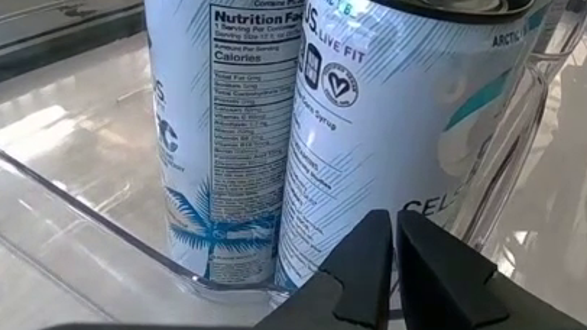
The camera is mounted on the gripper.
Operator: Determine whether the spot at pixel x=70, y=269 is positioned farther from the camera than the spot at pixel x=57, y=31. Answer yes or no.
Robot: no
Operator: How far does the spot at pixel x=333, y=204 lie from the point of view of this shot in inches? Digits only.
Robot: 5.1
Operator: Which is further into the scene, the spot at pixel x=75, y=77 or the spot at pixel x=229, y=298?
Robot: spot at pixel x=75, y=77
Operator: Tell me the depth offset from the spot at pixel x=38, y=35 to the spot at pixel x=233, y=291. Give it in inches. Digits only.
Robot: -5.1
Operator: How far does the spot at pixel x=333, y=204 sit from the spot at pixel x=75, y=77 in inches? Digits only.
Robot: 10.6
